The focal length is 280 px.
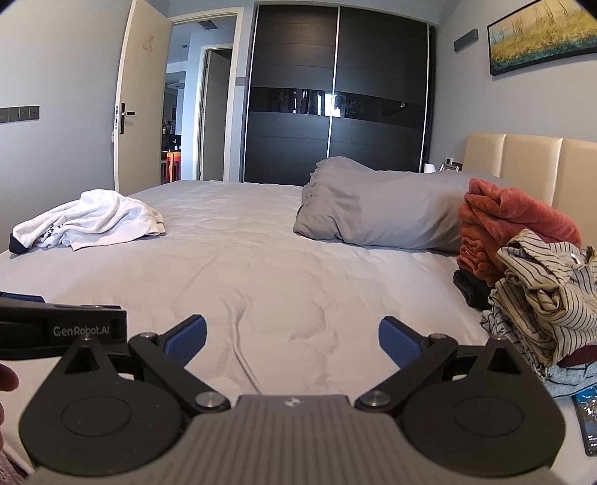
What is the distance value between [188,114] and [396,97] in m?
2.623

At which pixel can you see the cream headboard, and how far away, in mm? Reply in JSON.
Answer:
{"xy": [523, 160], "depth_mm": 970}

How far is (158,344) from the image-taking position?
3.42 inches

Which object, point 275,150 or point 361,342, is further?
point 275,150

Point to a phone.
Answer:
(589, 422)

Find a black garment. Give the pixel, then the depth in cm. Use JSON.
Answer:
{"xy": [471, 287], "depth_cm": 50.1}

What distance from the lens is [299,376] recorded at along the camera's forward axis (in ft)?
1.004

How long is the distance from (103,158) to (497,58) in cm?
280.8

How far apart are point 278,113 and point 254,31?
903 mm

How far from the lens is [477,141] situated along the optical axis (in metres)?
1.392

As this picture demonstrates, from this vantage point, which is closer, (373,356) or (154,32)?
(373,356)

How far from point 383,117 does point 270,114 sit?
102.5cm

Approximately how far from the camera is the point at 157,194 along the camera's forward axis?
1215 millimetres

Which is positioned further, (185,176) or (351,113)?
(185,176)

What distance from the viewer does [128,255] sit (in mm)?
561

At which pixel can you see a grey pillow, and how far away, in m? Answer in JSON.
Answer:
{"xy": [381, 212], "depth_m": 0.772}

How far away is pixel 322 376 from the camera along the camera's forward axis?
0.308m

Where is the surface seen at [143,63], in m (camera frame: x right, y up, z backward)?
(-1.328, 1.557, -1.779)

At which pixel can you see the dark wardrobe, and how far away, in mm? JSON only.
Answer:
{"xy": [336, 93], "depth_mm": 2242}

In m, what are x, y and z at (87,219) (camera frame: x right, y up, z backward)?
(-0.573, 0.068, -0.602)

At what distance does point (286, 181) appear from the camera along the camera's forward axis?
2.547 m

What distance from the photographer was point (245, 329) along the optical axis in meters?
0.383
